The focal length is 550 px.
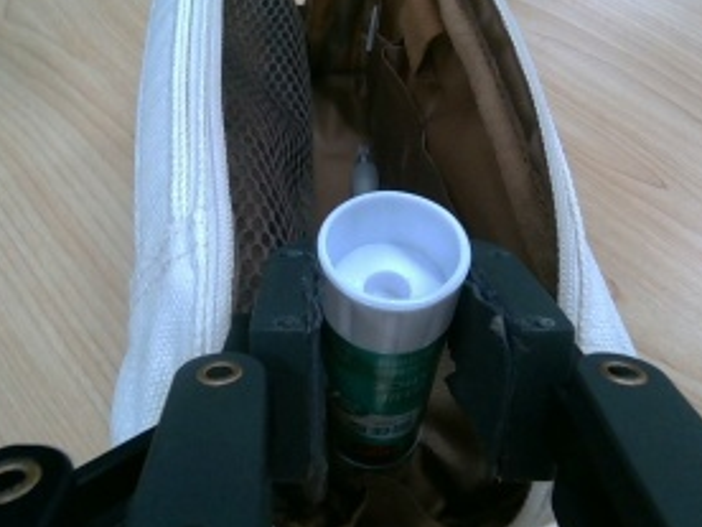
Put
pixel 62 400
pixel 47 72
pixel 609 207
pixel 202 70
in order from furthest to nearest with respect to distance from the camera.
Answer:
pixel 47 72 > pixel 609 207 > pixel 62 400 > pixel 202 70

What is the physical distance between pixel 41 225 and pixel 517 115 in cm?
19.6

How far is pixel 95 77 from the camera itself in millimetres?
278

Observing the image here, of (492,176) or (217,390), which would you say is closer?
(217,390)

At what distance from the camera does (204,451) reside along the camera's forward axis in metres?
0.06

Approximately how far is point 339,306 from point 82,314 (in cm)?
15.7

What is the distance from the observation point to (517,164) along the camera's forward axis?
13.3 centimetres

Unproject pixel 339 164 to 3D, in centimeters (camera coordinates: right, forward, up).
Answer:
(-0.5, 24.2, 4.4)

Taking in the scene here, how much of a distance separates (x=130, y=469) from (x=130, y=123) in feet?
0.75

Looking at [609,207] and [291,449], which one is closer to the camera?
[291,449]

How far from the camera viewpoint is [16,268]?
0.22m

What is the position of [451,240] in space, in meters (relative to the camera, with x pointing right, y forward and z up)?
(0.016, 0.090, 0.004)

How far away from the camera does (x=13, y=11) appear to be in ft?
1.01

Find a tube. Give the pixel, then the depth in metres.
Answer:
(385, 329), 0.085 metres

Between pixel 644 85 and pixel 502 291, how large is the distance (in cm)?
25.0

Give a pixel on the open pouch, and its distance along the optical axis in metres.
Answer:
[189,161], 0.114 metres

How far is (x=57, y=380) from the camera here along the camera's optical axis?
19.3cm

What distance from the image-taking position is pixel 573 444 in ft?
0.23

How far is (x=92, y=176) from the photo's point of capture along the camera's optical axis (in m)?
0.24
